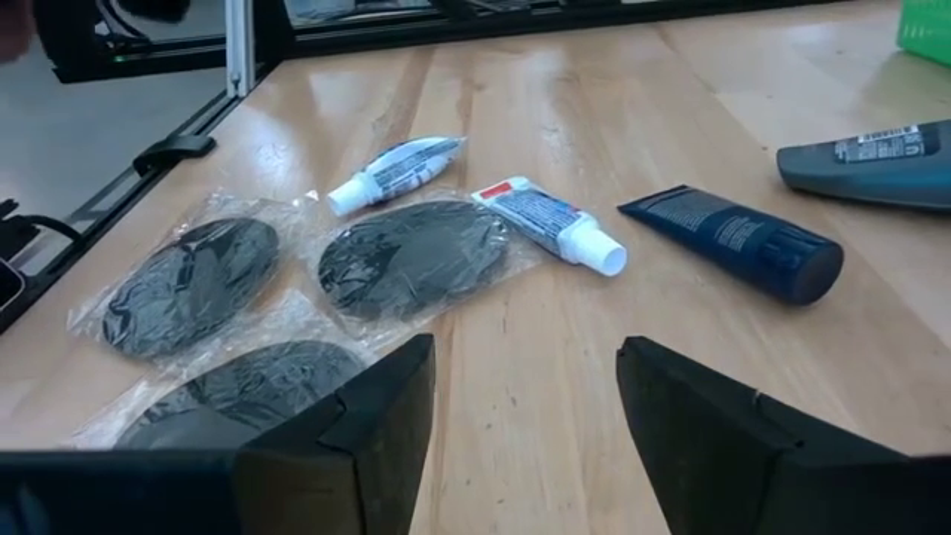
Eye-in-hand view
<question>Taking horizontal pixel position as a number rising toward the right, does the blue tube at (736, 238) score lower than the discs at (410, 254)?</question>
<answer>no</answer>
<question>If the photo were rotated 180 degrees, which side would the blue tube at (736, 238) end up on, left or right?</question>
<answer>left</answer>
